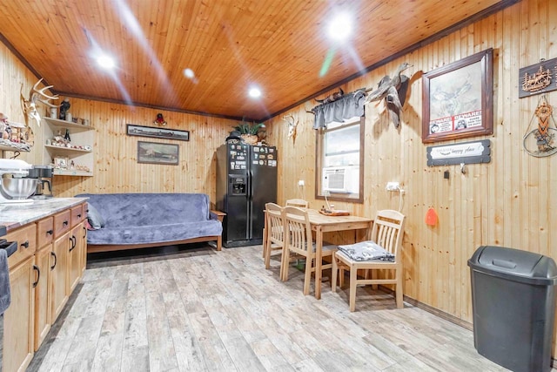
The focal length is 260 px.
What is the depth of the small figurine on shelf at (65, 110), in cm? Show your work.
Opposite edges: (67, 98), (60, 119)
Physical size ≈ 32.3 cm
Size in pixels = √((67 − 60)² + (119 − 98)²) = 22 px
Distance = focal length × physical size ÷ size in pixels = 260 × 32.3 ÷ 22 = 381.7 cm
